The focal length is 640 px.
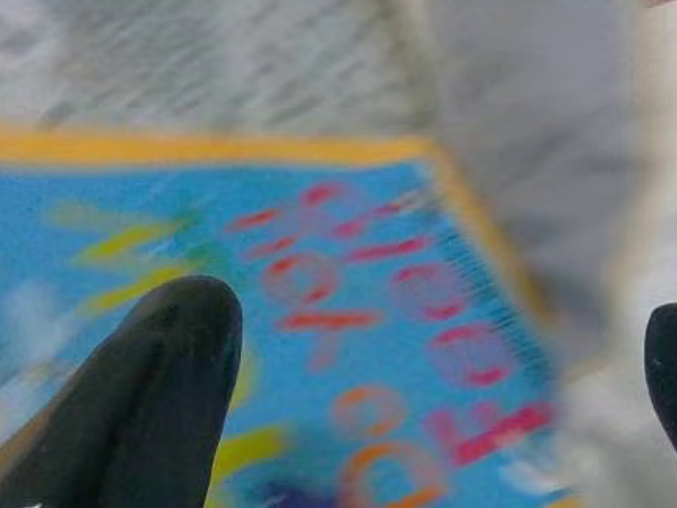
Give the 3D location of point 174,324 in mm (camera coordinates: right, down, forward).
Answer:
(-20, 9, 82)

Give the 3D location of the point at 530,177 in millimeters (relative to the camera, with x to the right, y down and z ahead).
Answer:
(69, -28, 224)

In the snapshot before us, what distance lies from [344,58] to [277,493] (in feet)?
0.62

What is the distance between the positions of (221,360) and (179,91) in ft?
0.50

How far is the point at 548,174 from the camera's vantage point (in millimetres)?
214

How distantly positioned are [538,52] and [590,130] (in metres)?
0.04

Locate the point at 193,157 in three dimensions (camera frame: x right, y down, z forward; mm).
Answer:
(-44, -30, 205)

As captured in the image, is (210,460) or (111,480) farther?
(210,460)

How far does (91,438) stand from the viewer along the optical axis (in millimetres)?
64

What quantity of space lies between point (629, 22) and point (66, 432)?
18.6cm

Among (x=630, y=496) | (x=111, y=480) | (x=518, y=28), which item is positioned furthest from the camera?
(x=518, y=28)

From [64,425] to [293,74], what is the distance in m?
0.21

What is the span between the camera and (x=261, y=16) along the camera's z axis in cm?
27.0

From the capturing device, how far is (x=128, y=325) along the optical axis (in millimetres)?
83

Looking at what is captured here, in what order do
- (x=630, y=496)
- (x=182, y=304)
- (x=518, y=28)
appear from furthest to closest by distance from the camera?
(x=518, y=28) > (x=630, y=496) > (x=182, y=304)

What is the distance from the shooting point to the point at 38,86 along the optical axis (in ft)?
0.65

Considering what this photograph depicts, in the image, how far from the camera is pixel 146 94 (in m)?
0.21

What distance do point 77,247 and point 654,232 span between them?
151 millimetres

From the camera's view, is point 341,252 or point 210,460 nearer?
point 210,460

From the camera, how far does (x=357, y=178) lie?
0.23 metres

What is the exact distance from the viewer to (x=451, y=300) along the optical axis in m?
0.20

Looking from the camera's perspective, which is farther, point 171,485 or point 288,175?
point 288,175

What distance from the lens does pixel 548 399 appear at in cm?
18.9
